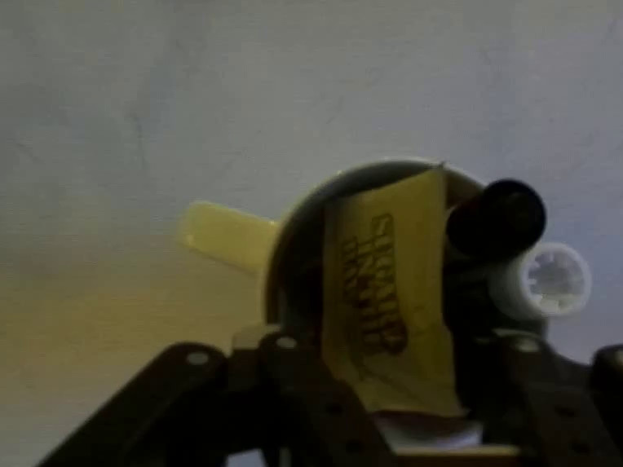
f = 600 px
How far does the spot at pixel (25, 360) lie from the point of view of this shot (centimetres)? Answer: It's 26.4 cm away.
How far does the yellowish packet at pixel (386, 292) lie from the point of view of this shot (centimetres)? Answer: It's 15.1 cm away.
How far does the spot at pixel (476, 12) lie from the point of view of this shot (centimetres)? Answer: It's 27.9 cm away.
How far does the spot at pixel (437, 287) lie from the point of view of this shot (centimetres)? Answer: It's 14.1 cm away.
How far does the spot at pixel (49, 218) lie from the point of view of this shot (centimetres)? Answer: It's 26.4 cm away.
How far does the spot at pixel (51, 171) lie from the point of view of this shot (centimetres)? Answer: It's 26.4 cm away.
